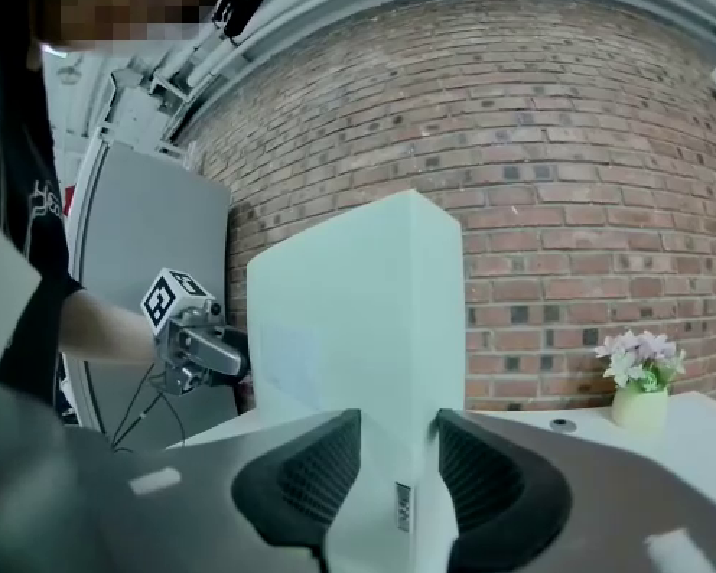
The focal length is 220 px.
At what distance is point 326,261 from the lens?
0.444 feet

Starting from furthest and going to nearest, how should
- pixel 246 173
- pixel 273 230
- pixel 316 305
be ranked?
pixel 246 173
pixel 273 230
pixel 316 305

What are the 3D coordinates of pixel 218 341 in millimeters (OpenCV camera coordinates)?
(-168, 62, 242)

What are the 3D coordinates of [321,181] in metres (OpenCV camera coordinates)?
(-0.127, -0.345, 0.696)

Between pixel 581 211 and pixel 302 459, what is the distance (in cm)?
65.8

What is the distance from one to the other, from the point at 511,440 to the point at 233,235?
3.542 feet

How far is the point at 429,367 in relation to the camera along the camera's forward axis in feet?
0.326

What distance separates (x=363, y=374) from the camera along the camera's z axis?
4.39 inches

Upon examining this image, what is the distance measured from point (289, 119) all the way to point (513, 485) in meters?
1.135

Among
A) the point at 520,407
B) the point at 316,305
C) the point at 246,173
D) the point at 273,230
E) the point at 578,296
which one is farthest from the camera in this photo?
the point at 246,173

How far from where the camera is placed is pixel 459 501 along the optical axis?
65mm

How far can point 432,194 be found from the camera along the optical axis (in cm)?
52.5

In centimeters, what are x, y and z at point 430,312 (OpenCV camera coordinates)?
(3.6, 1.3, 10.3)

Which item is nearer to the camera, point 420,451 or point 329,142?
point 420,451

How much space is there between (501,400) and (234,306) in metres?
0.996

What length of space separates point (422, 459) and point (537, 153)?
0.675m

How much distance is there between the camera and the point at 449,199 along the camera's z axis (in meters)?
0.503

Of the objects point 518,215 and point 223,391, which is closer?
point 518,215

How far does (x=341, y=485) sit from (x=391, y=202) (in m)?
0.145

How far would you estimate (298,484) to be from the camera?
5.9 cm

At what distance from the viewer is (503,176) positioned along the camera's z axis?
1.448ft

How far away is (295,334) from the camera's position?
0.494 feet
